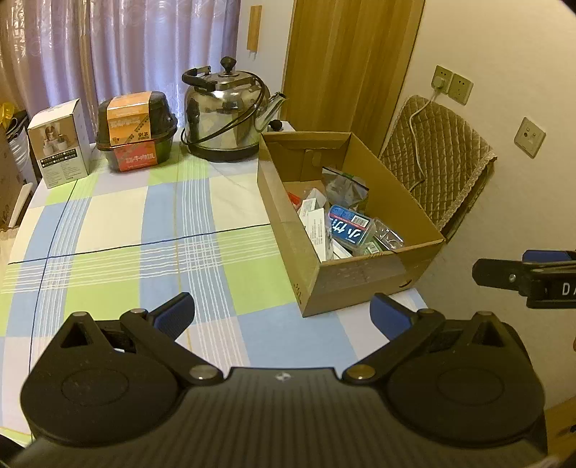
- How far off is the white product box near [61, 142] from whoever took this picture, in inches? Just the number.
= 17.9
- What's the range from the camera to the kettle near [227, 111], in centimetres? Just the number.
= 56.7
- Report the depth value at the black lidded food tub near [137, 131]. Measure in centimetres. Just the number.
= 51.1
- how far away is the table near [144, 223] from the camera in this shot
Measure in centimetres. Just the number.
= 48.2
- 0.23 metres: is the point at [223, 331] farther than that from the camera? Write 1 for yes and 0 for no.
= 1
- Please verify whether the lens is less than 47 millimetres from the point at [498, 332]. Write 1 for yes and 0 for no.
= 0
